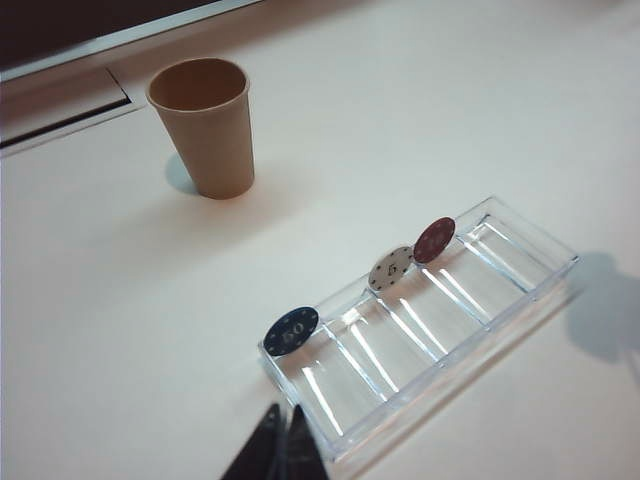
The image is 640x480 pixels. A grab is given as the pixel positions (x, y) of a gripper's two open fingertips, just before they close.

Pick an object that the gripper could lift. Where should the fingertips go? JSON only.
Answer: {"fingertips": [[148, 131], [264, 106]]}

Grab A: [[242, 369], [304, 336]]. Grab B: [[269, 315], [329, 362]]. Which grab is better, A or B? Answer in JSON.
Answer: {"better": "B", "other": "finger_hits_object"}

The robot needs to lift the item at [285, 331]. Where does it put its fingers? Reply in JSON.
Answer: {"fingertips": [[251, 324], [343, 355]]}

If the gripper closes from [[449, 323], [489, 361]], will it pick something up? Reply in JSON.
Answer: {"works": true}

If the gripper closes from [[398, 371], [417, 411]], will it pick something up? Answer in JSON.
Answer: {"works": true}

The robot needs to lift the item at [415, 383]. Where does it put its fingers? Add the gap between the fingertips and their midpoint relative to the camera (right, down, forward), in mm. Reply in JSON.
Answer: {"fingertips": [[415, 357], [444, 389]], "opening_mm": 25, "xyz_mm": [62, 80, 277]}

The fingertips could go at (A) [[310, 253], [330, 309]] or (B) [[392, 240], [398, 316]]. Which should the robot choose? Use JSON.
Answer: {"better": "B", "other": "misses"}

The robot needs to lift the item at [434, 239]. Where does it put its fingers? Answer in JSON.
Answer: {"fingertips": [[361, 296], [456, 235]]}

